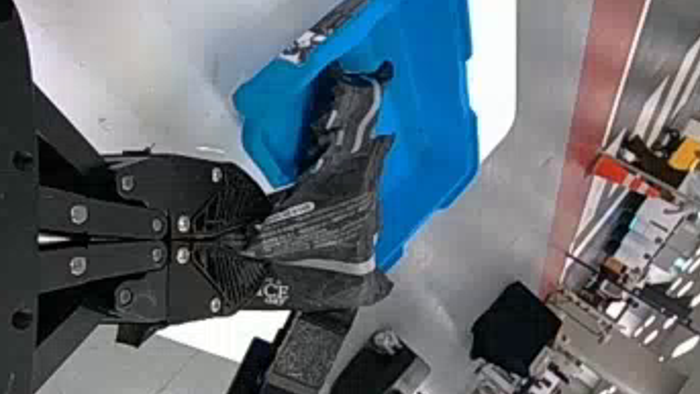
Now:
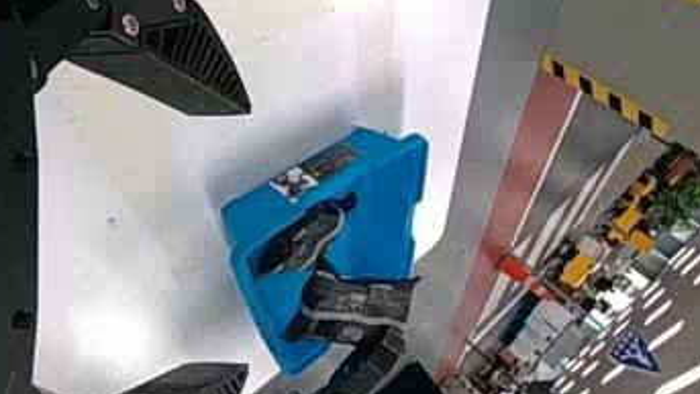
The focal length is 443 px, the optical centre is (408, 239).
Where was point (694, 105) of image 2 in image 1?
out of view
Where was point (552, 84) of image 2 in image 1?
out of view
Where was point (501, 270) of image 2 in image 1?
[594, 174]
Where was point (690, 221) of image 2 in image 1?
out of view
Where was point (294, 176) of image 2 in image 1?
[305, 41]
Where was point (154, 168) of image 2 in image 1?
[129, 46]
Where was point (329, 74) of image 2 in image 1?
out of view
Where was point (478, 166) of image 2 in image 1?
[552, 59]
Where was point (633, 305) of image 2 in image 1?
out of view
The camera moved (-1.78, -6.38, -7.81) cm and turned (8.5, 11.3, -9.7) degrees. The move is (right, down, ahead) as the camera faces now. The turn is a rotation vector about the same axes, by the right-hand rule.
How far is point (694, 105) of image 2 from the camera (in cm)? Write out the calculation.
In image 1: out of view, so can't triangulate
Estimated depth: about 209.3 cm
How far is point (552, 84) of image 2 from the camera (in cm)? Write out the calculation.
In image 1: out of view, so can't triangulate
Estimated depth: about 295.2 cm
